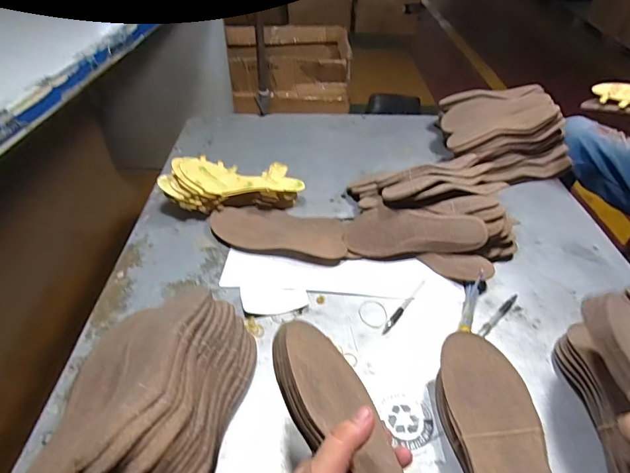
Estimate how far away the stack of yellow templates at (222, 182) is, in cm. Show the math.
Edge pixels: (158, 177), (302, 191)
True span across the view ~ 28.2 cm
Span in pixels = sqrt((302 - 158)**2 + (191 - 177)**2) = 145 px
Focal length ~ 400 px
Depth = focal length * true span / span in pixels = 400 * 28.2 / 145 = 77.8 cm
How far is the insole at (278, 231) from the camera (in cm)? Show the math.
Edge pixels: (208, 223), (344, 242)
True span across the view ~ 24.5 cm
Span in pixels = sqrt((344 - 208)**2 + (242 - 223)**2) = 137 px
Depth = focal length * true span / span in pixels = 400 * 24.5 / 137 = 71.5 cm
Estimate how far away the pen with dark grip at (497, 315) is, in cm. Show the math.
Edge pixels: (517, 294), (480, 336)
True span across the view ~ 8.5 cm
Span in pixels = sqrt((517 - 480)**2 + (336 - 294)**2) = 56 px
Depth = focal length * true span / span in pixels = 400 * 8.5 / 56 = 60.7 cm
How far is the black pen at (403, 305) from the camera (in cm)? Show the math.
Edge pixels: (423, 280), (382, 334)
True span across the view ~ 10.4 cm
Span in pixels = sqrt((423 - 382)**2 + (334 - 280)**2) = 68 px
Depth = focal length * true span / span in pixels = 400 * 10.4 / 68 = 61.2 cm
